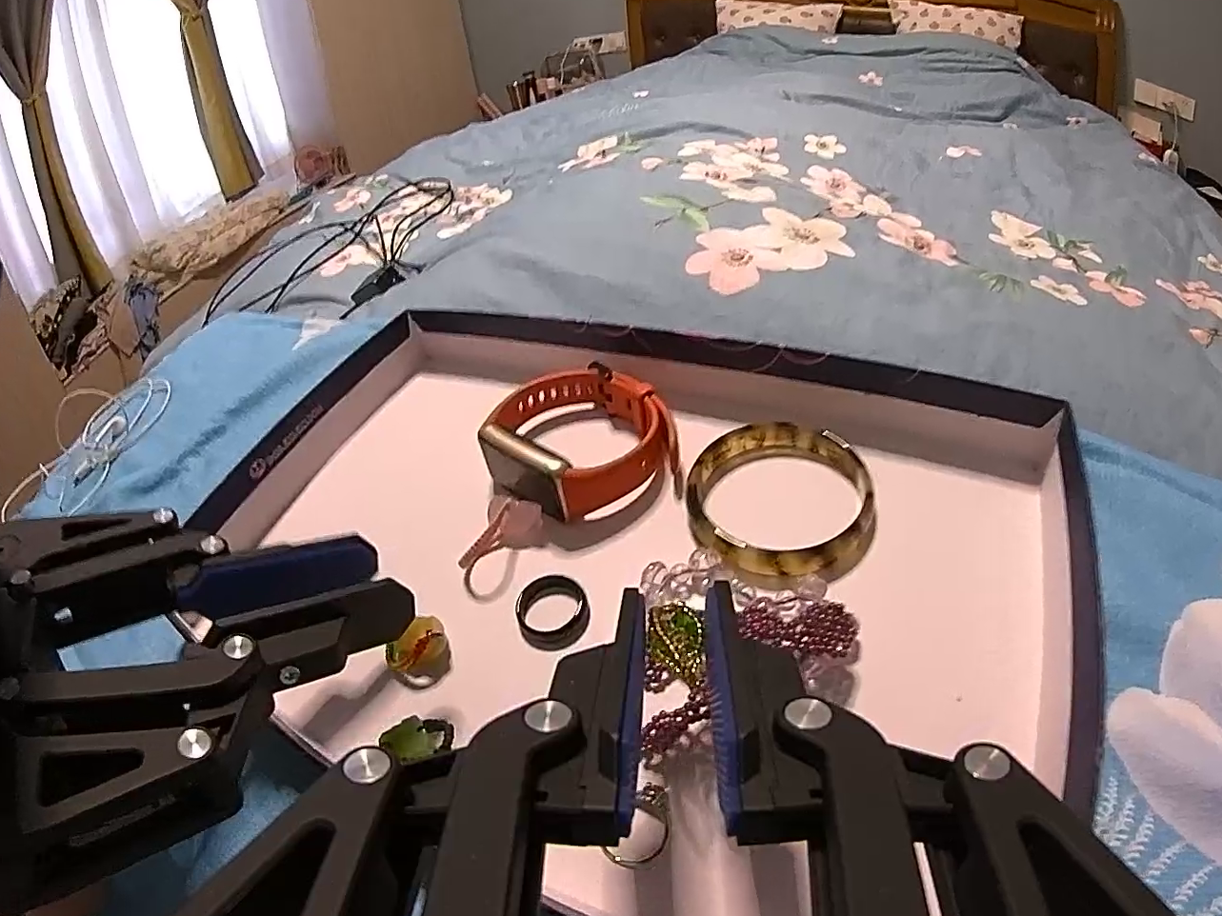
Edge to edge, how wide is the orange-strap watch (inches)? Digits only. 2.7
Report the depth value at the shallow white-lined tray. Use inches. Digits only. 6.3
